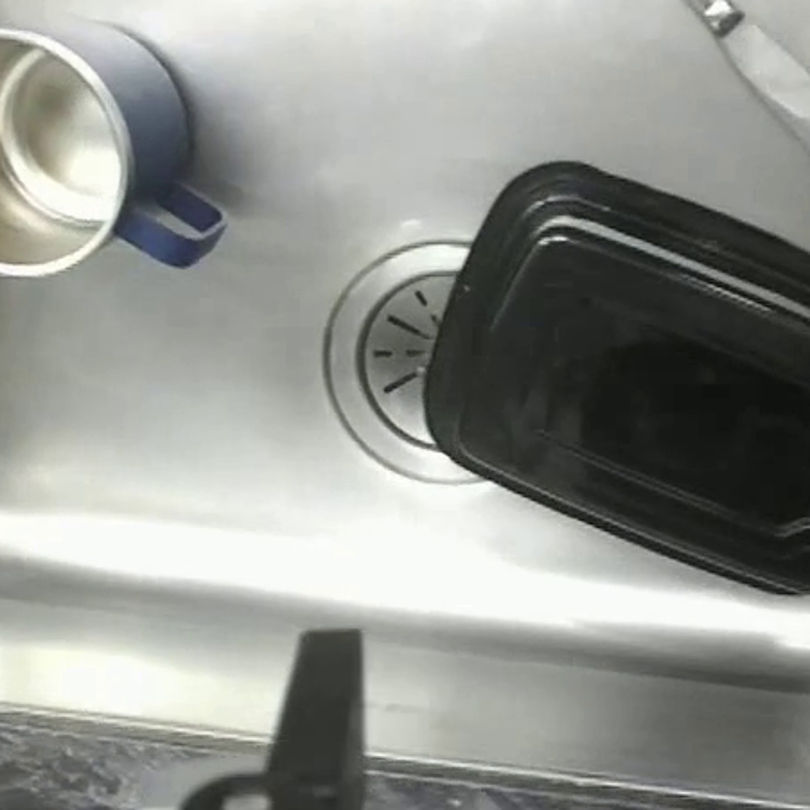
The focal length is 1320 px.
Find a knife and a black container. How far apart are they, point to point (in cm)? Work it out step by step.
Knife: at (762, 61), depth ≈ 53.9 cm
Black container: at (690, 385), depth ≈ 55.8 cm
Difference across the image ≈ 13.3 cm
Depth difference = 55.8 - 53.9 = 1.9 cm
Straight-line distance = √(difference across the image² + depth difference²) = √(13.3² + 1.9²) = 13.4 cm
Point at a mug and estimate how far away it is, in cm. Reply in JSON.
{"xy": [35, 121], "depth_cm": 56.1}
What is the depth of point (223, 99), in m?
0.566
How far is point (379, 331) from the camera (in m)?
0.601
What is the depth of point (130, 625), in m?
0.618
